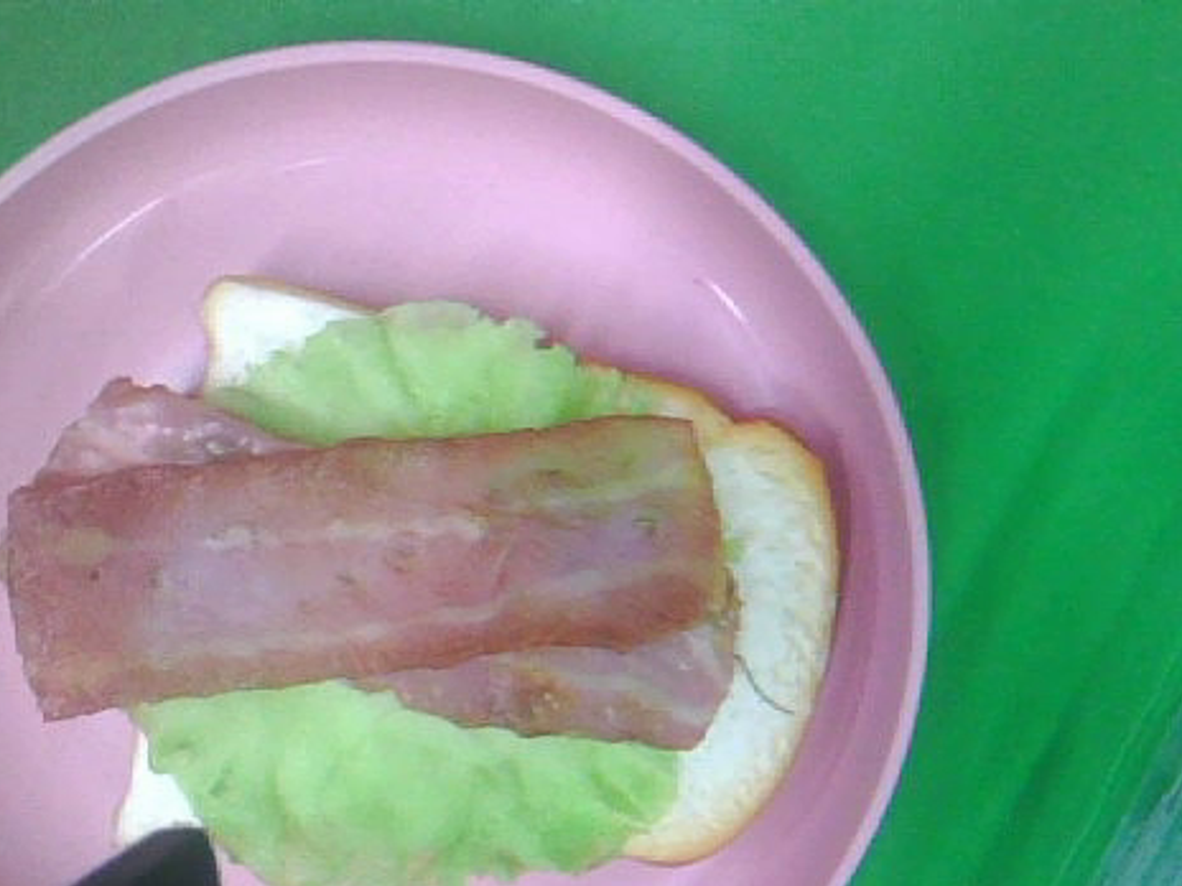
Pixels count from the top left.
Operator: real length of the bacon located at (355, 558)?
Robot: 12.6 centimetres.
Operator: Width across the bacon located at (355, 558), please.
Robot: 4.3 centimetres.
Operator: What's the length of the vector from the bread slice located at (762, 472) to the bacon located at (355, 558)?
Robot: 8.2 centimetres.
